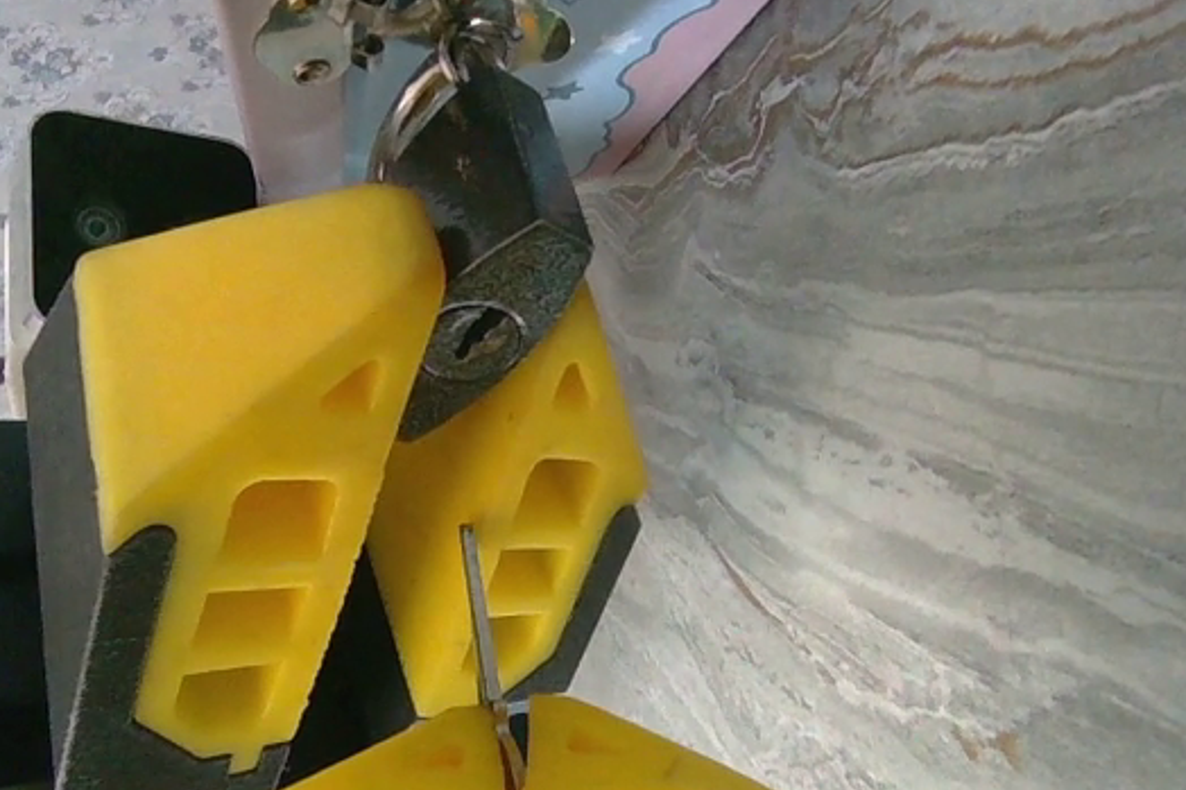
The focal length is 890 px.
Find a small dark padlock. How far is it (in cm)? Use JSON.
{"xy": [480, 161], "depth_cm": 8.8}
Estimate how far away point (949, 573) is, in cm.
10.8
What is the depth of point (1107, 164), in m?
0.078
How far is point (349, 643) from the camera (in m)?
0.131
